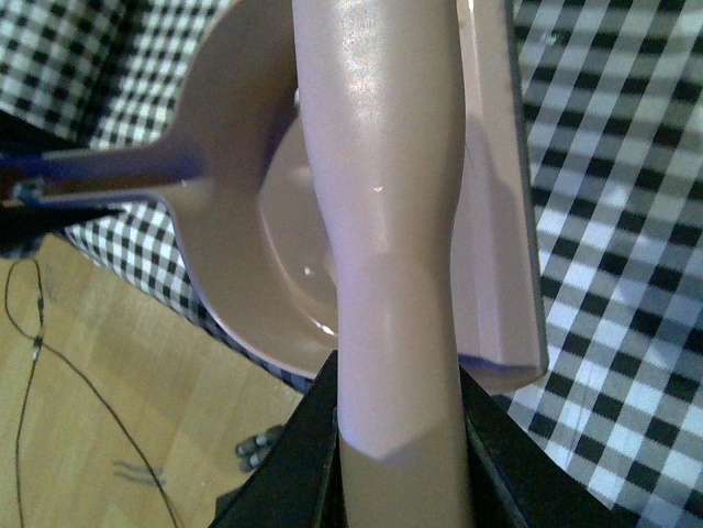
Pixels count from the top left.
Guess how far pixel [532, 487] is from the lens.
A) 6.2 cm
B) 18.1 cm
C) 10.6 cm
A
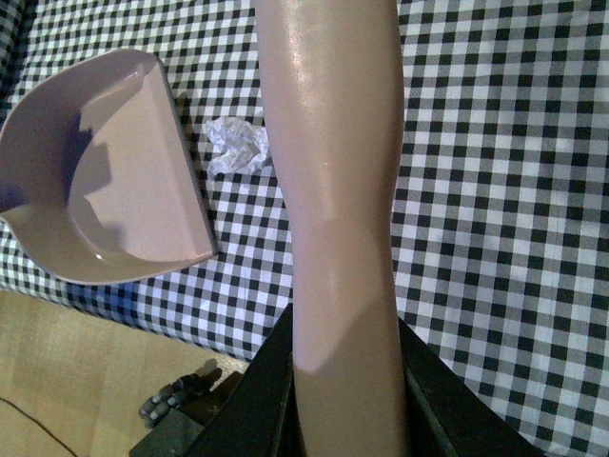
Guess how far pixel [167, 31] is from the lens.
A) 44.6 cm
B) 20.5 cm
A
